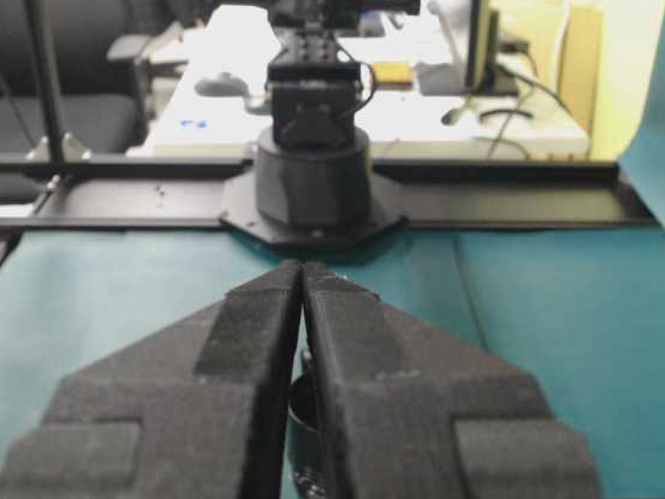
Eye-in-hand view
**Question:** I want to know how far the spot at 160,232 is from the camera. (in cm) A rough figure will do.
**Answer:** Around 75 centimetres.

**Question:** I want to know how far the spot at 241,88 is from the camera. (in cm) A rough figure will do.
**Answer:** Around 119 centimetres.

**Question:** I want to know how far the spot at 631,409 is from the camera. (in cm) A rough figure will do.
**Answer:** Around 53 centimetres.

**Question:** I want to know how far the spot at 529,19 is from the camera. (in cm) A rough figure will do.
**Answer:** Around 177 centimetres.

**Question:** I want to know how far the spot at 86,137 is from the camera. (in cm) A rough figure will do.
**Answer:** Around 167 centimetres.

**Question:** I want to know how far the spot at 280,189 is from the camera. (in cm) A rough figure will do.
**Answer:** Around 68 centimetres.

